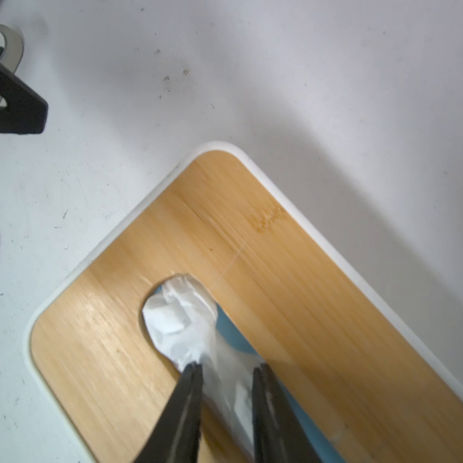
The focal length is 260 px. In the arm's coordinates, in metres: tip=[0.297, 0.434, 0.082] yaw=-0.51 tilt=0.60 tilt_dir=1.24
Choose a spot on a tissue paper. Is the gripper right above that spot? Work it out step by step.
Tissue paper: at (181, 316)
Where the gripper would land: (222, 378)
Offset right in the picture ≈ -0.014 m
Offset up in the picture ≈ 0.021 m
Picture right, in the arm's axes = (cos(yaw), sin(yaw)) = (cos(-0.51), sin(-0.51)) = (0.873, -0.488)
Picture up, in the arm's axes = (-sin(yaw), cos(yaw)) = (0.488, 0.873)
Move = offset right × picture right + offset up × picture up = -0.014 × (0.873, -0.488) + 0.021 × (0.488, 0.873) = (-0.002, 0.025) m
Target = tip + move = (0.297, 0.434) + (-0.002, 0.025) = (0.295, 0.459) m
Length of the move = √((-0.002)² + 0.025²) = 0.025 m
Lined up (within 0.02 m)? 0.025 ≥ 0.02, so no
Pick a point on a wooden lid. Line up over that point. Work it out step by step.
Wooden lid: at (270, 257)
Where the gripper would land: (222, 378)
Offset right in the picture ≈ 0.018 m
Offset up in the picture ≈ 0.041 m
Picture right, in the arm's axes = (cos(yaw), sin(yaw)) = (cos(-0.51), sin(-0.51)) = (0.873, -0.488)
Picture up, in the arm's axes = (-sin(yaw), cos(yaw)) = (0.488, 0.873)
Move = offset right × picture right + offset up × picture up = 0.018 × (0.873, -0.488) + 0.041 × (0.488, 0.873) = (0.036, 0.027) m
Target = tip + move = (0.297, 0.434) + (0.036, 0.027) = (0.333, 0.461) m
Length of the move = √(0.036² + 0.027²) = 0.045 m
Lined up to begin with (within 0.02 m)? 0.045 ≥ 0.02, so no
